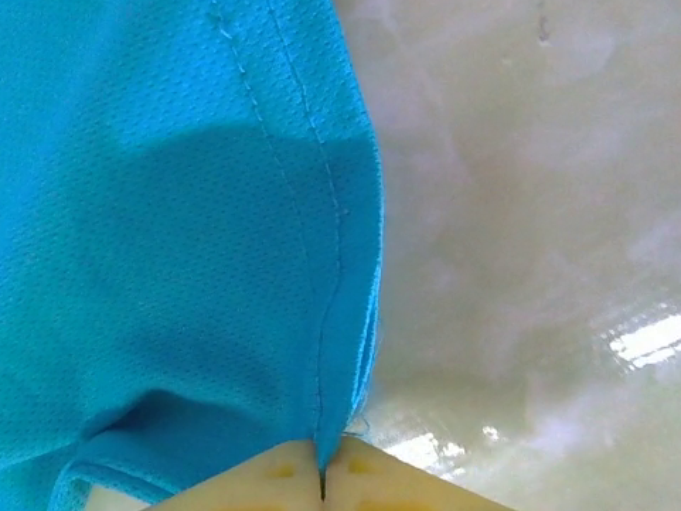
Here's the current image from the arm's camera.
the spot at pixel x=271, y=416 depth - 10.9 centimetres.
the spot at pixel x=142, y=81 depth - 9.9 centimetres.
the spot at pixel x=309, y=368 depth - 10.6 centimetres.
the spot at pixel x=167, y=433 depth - 11.4 centimetres.
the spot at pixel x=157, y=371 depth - 11.2 centimetres.
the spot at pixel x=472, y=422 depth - 10.7 centimetres.
